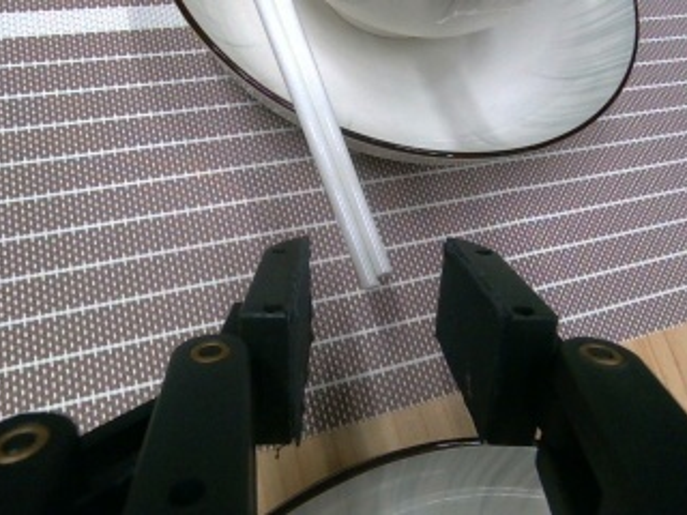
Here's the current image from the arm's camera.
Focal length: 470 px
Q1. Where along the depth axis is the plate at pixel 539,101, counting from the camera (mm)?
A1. Roughly 179 mm from the viewpoint.

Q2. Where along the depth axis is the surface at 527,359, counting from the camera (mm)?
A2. Roughly 76 mm from the viewpoint.

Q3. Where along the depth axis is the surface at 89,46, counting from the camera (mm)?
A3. Roughly 162 mm from the viewpoint.

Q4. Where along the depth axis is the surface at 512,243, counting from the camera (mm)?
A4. Roughly 171 mm from the viewpoint.

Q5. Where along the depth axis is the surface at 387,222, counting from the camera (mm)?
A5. Roughly 163 mm from the viewpoint.

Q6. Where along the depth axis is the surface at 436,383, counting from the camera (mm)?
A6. Roughly 147 mm from the viewpoint.

